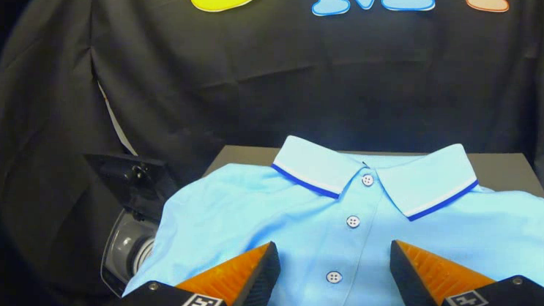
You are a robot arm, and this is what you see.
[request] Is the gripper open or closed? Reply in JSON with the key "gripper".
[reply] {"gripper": "open"}
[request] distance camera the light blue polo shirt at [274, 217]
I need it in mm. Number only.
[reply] 185
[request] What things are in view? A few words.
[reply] Light blue collared shirt, table, black cloth, colourful cutouts, dark-and-silver object, gripper fingers
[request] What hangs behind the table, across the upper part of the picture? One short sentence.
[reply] It is a black cloth.
